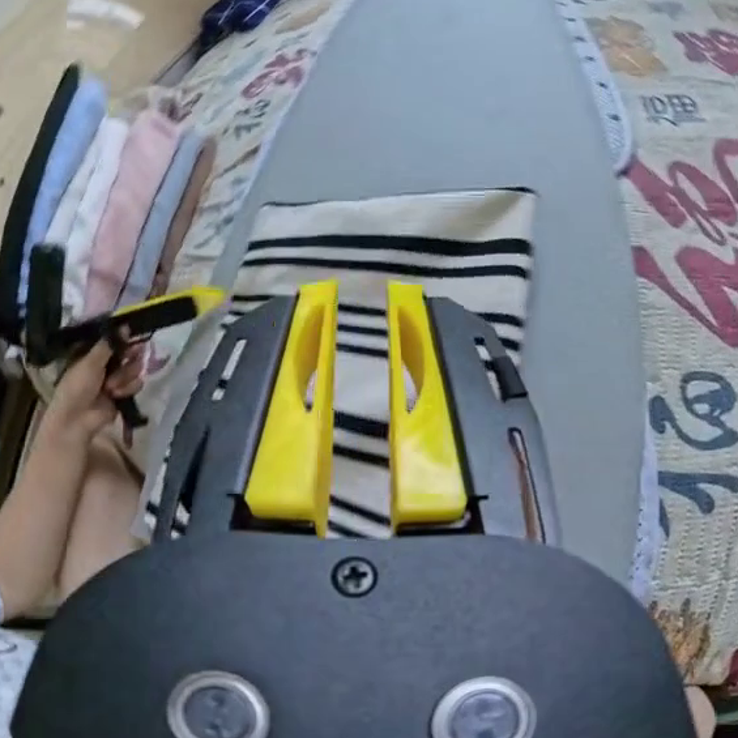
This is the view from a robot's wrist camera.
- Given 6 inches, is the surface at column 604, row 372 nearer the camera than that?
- No.
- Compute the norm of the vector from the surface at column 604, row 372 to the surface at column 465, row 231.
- 10.4 inches.
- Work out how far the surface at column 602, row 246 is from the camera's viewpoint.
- 16.0 inches.
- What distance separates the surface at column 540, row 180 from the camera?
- 18.8 inches.
